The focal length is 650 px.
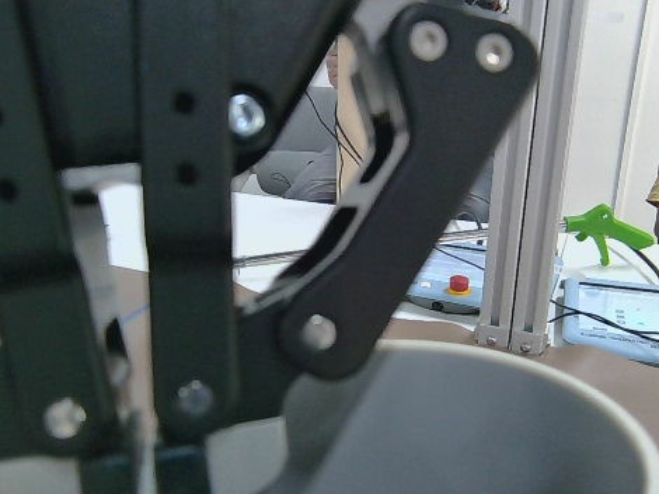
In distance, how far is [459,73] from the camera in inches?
3.73

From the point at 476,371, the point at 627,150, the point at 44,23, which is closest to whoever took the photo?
the point at 44,23

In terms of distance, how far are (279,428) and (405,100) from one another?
53mm

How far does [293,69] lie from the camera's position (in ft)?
0.285

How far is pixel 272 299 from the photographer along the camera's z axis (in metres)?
0.100

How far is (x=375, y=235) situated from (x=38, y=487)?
2.38 inches

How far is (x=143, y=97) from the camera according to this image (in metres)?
0.080

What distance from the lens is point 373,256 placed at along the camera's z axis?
0.324 ft

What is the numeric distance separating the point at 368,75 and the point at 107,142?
41mm

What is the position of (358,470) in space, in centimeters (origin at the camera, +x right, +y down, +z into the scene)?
(0.7, 5.2, 15.0)

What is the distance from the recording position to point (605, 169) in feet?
7.739

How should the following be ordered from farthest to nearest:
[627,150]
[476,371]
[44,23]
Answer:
[627,150]
[476,371]
[44,23]

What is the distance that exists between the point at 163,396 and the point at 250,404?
0.013 meters

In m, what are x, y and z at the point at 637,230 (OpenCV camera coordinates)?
(0.516, -0.027, 1.080)

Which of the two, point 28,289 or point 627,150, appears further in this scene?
point 627,150

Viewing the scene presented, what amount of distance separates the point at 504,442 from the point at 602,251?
3.457 feet

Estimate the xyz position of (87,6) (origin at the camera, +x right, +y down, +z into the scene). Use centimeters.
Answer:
(-2.9, -2.9, 7.9)

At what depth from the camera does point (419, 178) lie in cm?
9.7

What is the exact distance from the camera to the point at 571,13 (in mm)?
517

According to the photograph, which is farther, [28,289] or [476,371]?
[476,371]

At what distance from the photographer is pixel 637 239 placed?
1078 mm

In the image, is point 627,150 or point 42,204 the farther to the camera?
point 627,150

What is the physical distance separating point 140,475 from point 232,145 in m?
0.051
